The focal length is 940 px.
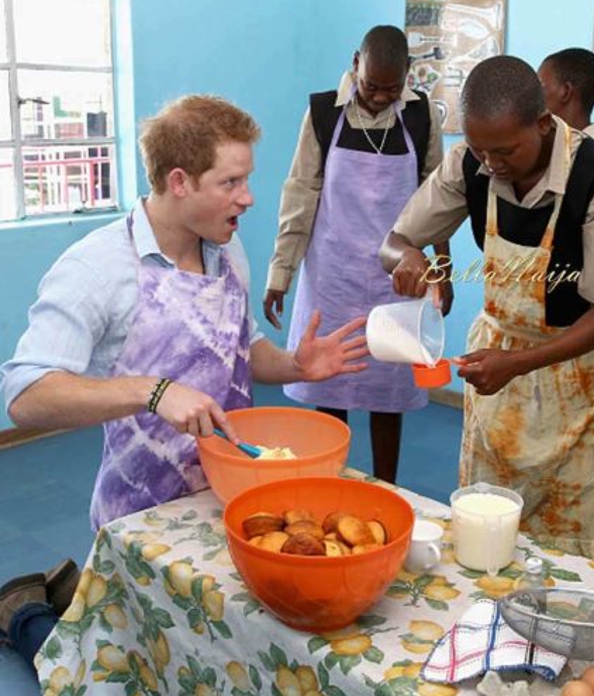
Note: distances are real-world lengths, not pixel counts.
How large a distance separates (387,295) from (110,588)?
5.36 feet

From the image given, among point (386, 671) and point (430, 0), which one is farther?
point (430, 0)

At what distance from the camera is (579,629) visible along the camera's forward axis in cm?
105

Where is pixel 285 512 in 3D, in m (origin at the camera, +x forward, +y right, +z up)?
(1.41, -0.02, -0.25)

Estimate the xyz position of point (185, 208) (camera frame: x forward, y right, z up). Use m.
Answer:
(1.76, -0.21, 0.26)

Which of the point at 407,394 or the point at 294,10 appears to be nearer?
the point at 407,394

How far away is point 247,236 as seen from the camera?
4.69 m

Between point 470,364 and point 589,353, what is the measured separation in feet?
0.98

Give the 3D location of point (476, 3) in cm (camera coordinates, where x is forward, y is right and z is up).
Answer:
(407, 78, 149)

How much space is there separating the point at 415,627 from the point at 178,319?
0.75 metres

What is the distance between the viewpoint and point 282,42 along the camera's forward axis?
4.60 m

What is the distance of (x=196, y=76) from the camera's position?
4301 mm

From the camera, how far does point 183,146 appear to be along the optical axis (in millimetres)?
1730

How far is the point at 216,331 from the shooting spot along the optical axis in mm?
1788

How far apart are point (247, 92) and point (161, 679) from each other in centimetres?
346

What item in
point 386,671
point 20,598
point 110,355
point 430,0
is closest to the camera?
point 386,671

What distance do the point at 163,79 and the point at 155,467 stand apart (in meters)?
2.83

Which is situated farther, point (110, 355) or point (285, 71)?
point (285, 71)

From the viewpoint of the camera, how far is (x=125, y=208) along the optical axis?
4.25m

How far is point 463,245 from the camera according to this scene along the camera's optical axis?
4.32 metres

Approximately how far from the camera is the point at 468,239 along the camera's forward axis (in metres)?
4.29

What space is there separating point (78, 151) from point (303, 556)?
10.9ft

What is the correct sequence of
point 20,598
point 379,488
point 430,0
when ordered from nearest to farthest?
1. point 379,488
2. point 20,598
3. point 430,0
